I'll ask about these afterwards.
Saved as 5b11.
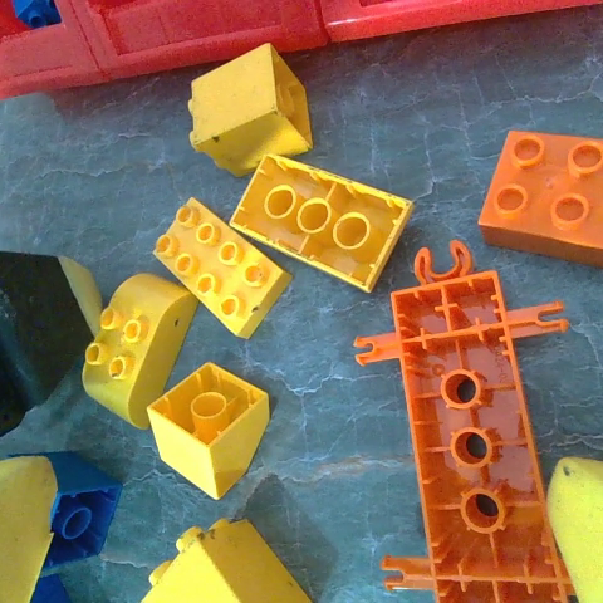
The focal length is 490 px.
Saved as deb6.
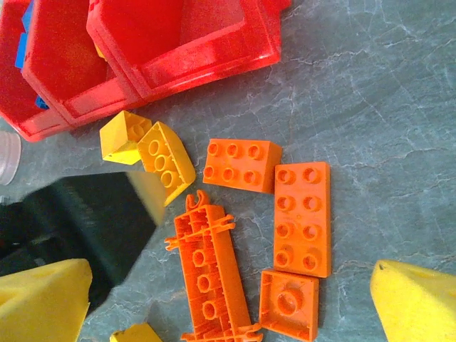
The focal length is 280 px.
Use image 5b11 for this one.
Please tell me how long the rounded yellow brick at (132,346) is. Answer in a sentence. The physical length of the rounded yellow brick at (132,346) comes to roughly 60 mm.
